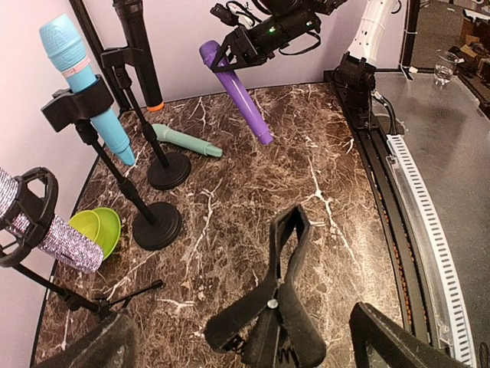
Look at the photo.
Operator: How far ahead of the fingertips, in the direction they point, is the clip stand near column 157, row 225 in cm? Answer in a sentence.
Robot: The clip stand near column 157, row 225 lies ahead of the gripper tips, along the gripper axis, by 36.1 cm.
Operator: Is the gripper to the left of the clip stand near column 157, row 225 in the image? Answer yes or no.
Robot: no
